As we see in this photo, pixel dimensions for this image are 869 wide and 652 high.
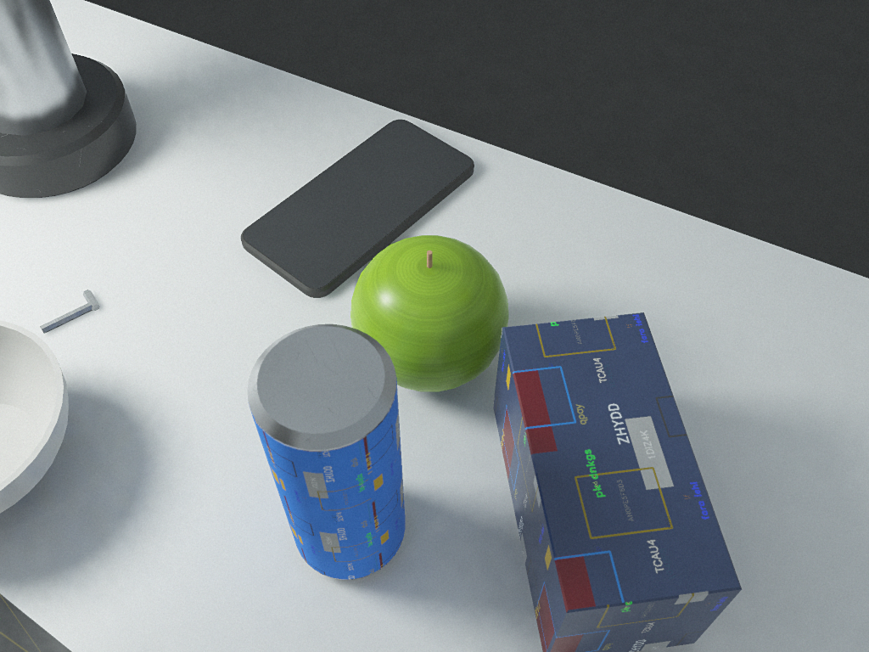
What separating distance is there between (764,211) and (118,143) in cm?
137.1

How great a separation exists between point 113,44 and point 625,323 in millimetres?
461

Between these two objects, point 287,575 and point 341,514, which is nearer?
point 341,514

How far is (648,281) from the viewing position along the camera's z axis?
0.495 metres

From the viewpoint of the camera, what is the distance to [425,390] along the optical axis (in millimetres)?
422

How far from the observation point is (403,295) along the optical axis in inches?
15.62

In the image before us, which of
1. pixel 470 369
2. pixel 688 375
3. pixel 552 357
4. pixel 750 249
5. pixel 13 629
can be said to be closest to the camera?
pixel 13 629

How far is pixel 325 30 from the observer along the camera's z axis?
1.962m

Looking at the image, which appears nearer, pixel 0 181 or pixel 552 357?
pixel 552 357

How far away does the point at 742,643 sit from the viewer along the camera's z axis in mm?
372

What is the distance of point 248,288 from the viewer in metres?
0.491

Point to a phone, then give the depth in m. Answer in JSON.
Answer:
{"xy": [356, 207], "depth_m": 0.518}

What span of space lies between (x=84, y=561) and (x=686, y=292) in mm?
352

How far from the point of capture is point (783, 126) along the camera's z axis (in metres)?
1.765

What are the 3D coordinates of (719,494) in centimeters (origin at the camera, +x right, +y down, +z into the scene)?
(14.1, 8.3, 41.4)

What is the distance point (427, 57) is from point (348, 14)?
25.0 centimetres

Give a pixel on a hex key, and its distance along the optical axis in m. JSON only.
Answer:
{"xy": [73, 313], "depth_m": 0.474}

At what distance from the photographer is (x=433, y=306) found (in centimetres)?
39.4

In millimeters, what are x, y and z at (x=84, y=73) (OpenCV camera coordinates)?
(-231, -167, 553)
